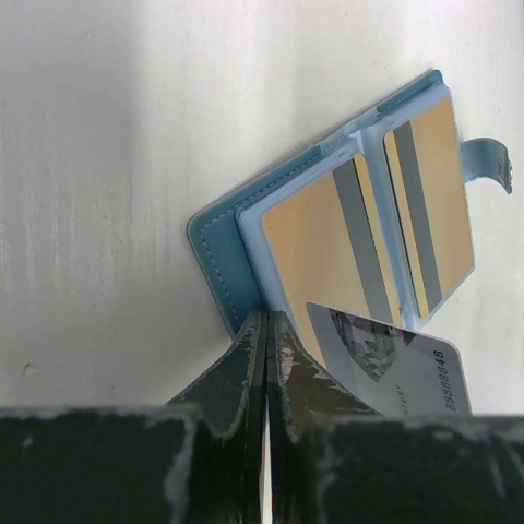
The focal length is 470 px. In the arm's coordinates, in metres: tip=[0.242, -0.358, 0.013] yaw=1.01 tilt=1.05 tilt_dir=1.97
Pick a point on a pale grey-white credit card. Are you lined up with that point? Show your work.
Pale grey-white credit card: at (396, 366)
Spot straight below the gripper: (267, 322)
Error right in the image ≈ 0.000 m
Error up in the image ≈ -0.004 m
Image right, in the arm's axes = (cos(yaw), sin(yaw)) = (cos(1.01), sin(1.01)) = (0.532, 0.847)
Image up, in the arm's axes = (-sin(yaw), cos(yaw)) = (-0.847, 0.532)
Move = error right × image right + error up × image up = 0.000 × (0.532, 0.847) + (-0.004) × (-0.847, 0.532) = (0.003, -0.002) m
Target = tip + move = (0.242, -0.358) + (0.003, -0.002) = (0.245, -0.360) m
Length of the move = √(0.003² + (-0.002)²) = 0.004 m
Lined up (within 0.02 m)? 0.004 < 0.02, so yes
